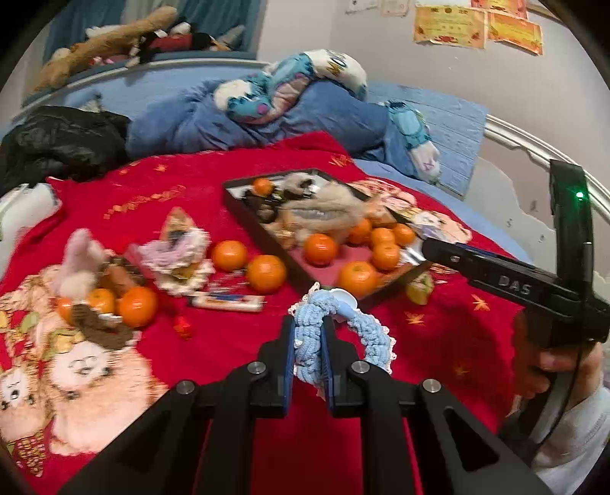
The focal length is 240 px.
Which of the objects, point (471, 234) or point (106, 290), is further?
point (471, 234)

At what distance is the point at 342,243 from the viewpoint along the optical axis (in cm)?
32.2

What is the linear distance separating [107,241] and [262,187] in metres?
0.284

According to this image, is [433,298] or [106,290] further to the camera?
[433,298]

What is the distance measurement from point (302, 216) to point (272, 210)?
0.057m

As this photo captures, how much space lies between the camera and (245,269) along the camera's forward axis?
267 mm

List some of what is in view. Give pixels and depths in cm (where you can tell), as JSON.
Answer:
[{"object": "red blanket", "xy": [228, 342], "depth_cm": 18.6}, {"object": "light blue crocheted ring", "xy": [309, 336]}]

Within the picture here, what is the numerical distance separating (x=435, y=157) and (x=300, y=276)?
73.1 centimetres

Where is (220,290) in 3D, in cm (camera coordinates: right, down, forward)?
(-9.1, 3.1, 23.7)

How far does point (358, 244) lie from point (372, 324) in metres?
0.224

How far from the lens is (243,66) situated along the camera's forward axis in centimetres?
91.4

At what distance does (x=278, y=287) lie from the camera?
238 millimetres

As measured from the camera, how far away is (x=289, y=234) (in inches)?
10.94

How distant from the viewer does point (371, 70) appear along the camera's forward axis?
0.882 m

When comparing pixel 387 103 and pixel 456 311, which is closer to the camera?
pixel 456 311

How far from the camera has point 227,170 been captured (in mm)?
509

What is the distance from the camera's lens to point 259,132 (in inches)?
27.56

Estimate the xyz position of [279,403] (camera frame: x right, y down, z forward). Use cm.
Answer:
(-0.8, 4.6, 6.6)
